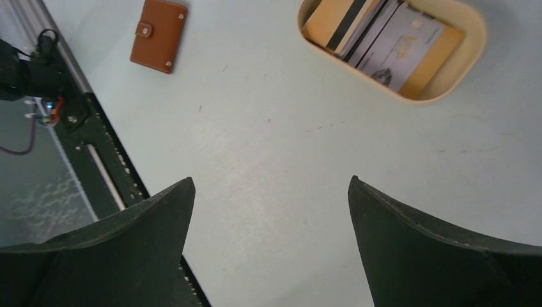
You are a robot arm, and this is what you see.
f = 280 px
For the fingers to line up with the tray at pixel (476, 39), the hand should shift 20.3 cm right.
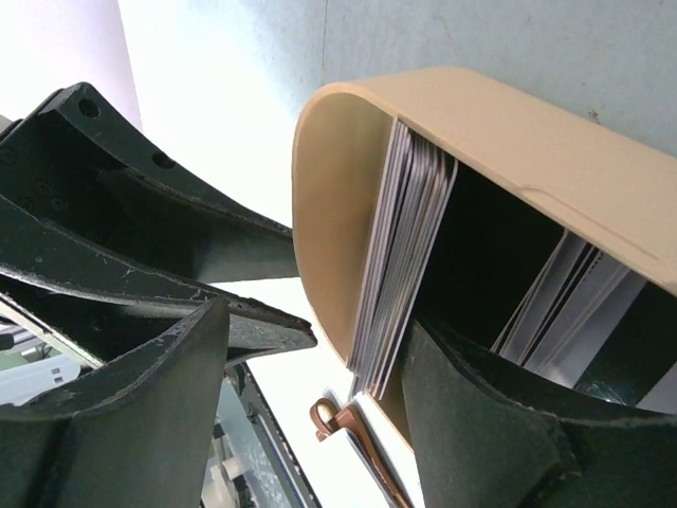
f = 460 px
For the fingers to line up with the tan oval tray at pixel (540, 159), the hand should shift 4.4 cm right.
